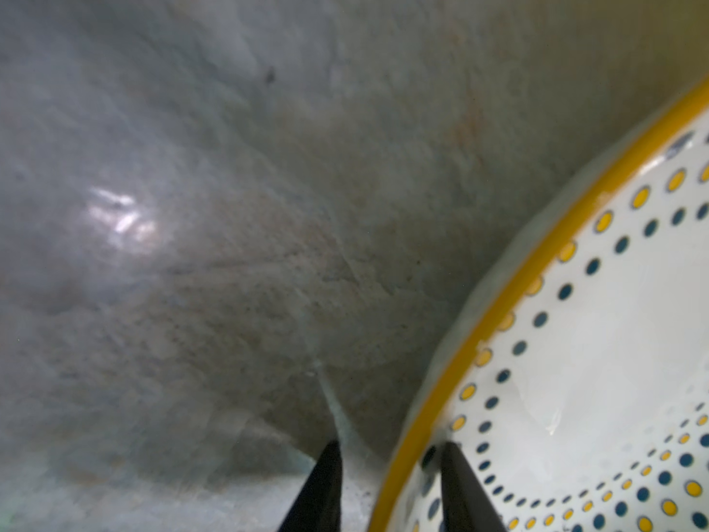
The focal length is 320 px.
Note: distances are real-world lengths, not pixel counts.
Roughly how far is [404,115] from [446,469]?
0.077 metres

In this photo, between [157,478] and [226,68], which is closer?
[226,68]

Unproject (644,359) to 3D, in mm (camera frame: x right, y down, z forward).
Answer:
(100, 30, 102)

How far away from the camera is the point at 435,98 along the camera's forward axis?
62mm

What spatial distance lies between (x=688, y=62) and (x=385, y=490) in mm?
119

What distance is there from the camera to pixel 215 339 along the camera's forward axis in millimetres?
73

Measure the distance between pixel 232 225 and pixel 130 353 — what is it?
3.3cm

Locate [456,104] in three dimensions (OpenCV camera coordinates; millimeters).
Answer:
(21, -30, 63)

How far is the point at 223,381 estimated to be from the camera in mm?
77

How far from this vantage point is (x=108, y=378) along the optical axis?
7.1 cm

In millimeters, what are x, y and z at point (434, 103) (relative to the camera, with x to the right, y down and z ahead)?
(16, -30, 62)

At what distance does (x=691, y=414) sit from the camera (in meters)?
0.126

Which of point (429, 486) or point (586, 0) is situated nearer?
point (586, 0)

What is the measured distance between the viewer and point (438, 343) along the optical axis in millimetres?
87

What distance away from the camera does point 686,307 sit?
96mm

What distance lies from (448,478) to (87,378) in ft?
0.262

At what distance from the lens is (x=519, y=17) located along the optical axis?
0.059 meters

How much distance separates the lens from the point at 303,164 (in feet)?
0.205

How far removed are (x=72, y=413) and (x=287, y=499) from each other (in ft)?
0.193

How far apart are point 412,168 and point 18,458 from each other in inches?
3.90

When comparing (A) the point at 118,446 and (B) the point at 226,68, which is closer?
(B) the point at 226,68
